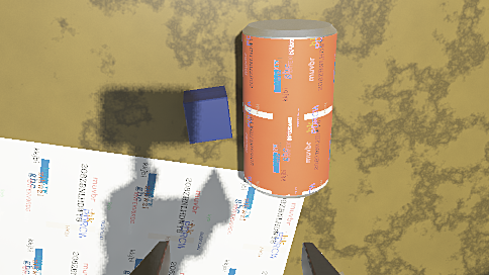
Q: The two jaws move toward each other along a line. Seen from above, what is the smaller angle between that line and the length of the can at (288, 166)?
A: 88 deg
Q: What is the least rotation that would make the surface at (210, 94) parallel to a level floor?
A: 89 deg
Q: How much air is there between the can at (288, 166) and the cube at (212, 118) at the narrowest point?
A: 0.8 centimetres
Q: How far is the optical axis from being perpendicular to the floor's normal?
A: 66 deg
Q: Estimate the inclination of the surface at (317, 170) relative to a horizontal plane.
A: 32 deg
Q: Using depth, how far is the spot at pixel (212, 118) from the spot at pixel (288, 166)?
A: 6.6 centimetres
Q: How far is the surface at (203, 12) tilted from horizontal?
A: 0 deg
